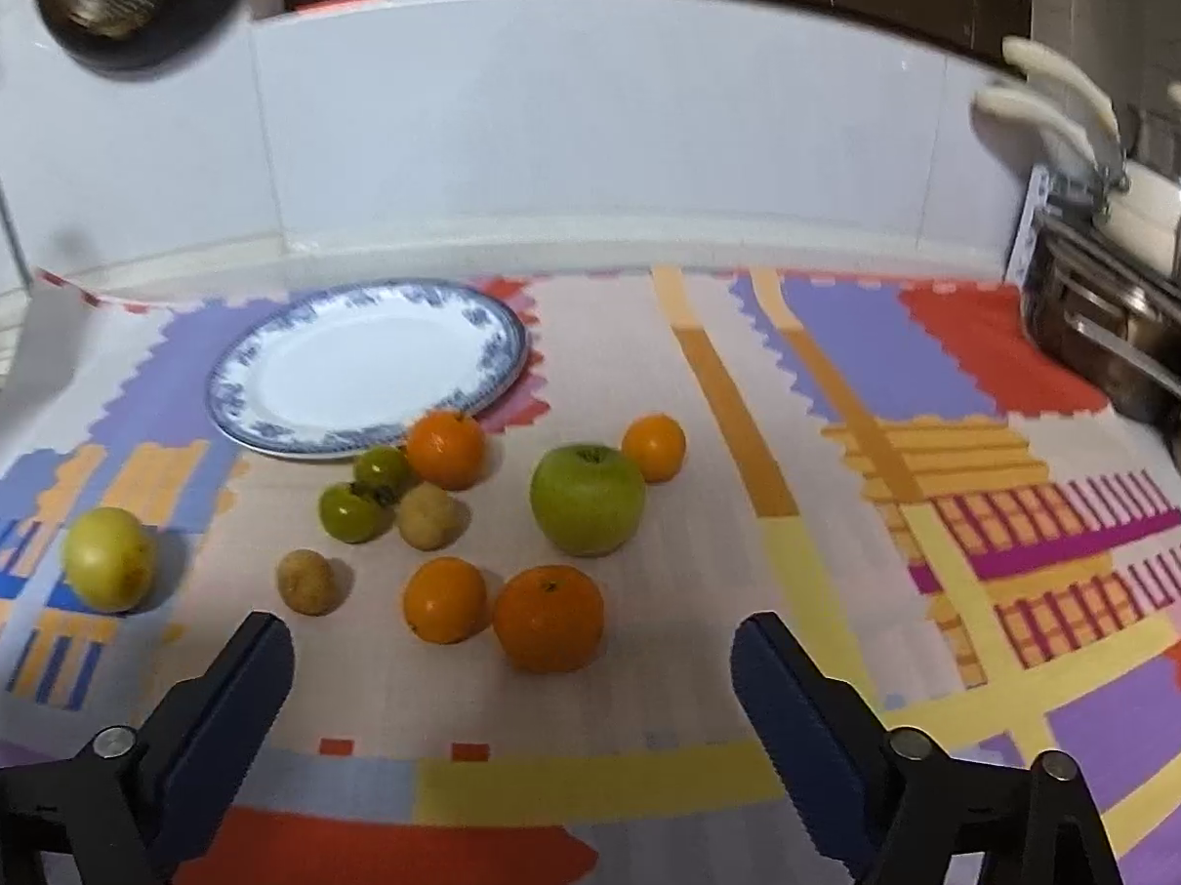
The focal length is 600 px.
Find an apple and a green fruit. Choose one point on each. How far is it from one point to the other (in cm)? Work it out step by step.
Apple: pixel (588, 489), depth: about 24.2 cm
Green fruit: pixel (348, 515), depth: about 26.4 cm
Gap across the image: about 10.5 cm
Depth gap = 26.4 - 24.2 = 2.2 cm
Total distance = sqrt(gap across the image^2 + depth gap^2) = sqrt(10.5^2 + 2.2^2) = 10.7 cm
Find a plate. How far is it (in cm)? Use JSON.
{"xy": [327, 379], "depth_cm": 38.6}
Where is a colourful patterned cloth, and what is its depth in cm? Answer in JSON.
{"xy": [452, 846], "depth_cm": 16.6}
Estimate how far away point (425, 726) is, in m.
0.203
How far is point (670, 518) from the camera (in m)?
0.281
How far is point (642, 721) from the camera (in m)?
0.201
